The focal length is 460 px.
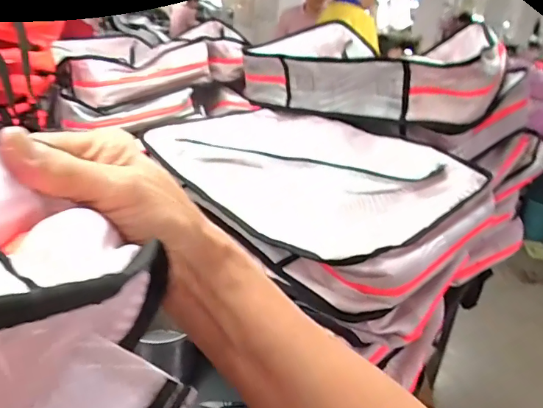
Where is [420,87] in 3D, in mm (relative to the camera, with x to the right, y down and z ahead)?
(255, -200, 788)

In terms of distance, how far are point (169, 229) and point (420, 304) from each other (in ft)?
1.367

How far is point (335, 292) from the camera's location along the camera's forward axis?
554mm

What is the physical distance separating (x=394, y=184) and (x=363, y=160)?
0.333 ft

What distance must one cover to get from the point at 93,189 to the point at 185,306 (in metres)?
0.088

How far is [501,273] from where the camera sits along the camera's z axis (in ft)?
8.395

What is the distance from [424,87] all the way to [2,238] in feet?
2.402

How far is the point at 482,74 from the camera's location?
2.476 feet

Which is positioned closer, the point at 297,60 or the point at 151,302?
the point at 151,302

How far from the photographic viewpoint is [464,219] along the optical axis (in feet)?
2.056

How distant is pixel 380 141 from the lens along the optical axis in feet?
2.666

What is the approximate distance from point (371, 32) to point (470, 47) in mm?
1439

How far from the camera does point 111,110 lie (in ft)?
3.497

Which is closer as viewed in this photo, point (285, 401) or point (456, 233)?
point (285, 401)

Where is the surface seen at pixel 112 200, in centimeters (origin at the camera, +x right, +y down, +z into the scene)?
(-8.0, -0.2, 23.0)

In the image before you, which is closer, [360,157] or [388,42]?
[360,157]

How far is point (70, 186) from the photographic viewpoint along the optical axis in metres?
0.220

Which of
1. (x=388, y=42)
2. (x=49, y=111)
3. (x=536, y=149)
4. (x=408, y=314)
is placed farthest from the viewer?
(x=388, y=42)

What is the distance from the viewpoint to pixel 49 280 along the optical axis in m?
0.177

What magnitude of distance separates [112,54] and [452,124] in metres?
0.983

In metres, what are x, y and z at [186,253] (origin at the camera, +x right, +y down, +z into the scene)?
(-0.047, 0.027, 0.252)

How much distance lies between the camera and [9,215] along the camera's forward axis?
197 millimetres

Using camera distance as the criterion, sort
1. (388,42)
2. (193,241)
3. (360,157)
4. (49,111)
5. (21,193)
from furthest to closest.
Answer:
(388,42) > (49,111) > (360,157) > (193,241) > (21,193)
